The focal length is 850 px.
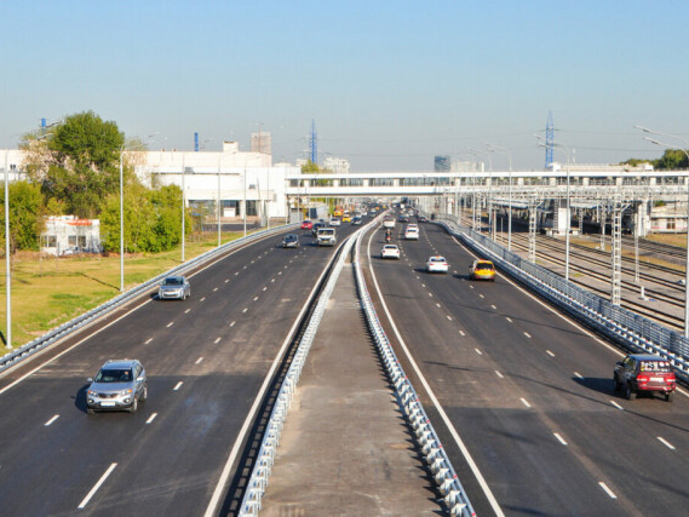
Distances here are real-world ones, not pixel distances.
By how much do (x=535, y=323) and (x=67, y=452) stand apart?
29053mm

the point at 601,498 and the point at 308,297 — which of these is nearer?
the point at 601,498

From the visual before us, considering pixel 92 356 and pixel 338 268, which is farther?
pixel 338 268

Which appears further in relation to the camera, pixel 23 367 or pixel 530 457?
pixel 23 367

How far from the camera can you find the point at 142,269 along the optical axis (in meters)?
72.2

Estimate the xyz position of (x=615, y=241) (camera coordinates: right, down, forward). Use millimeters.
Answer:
(17252, -1076, 53426)

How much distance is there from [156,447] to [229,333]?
758 inches

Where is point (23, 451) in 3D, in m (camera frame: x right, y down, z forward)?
(-8.52, 5.11, 22.61)

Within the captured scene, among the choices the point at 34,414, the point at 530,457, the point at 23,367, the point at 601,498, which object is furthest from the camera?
the point at 23,367

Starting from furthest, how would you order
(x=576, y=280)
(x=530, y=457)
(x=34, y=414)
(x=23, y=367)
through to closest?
(x=576, y=280), (x=23, y=367), (x=34, y=414), (x=530, y=457)

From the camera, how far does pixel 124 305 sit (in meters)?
51.9

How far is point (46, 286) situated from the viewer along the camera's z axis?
61680 millimetres

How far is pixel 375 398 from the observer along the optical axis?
2805 cm

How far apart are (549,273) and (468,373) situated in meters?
28.5

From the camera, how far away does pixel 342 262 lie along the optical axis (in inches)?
2641

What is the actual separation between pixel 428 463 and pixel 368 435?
10.0 feet

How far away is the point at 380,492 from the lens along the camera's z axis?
18.7 metres

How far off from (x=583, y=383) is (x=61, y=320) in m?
29.4

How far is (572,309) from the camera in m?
49.4

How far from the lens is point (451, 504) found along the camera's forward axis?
17.1m

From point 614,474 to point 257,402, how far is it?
40.4 feet

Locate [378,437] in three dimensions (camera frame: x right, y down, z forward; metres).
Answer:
(0.93, 4.94, 23.27)

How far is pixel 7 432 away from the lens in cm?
2454
